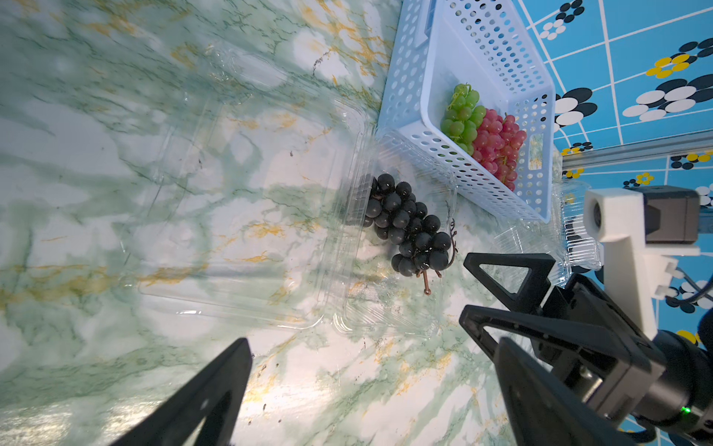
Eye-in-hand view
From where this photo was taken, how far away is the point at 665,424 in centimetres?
15.8

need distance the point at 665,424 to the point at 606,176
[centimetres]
80.3

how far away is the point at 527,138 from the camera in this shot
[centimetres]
47.7

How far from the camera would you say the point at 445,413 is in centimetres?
35.6

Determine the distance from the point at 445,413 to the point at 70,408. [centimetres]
38.9

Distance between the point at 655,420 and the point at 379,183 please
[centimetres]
25.3

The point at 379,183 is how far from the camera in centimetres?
26.6

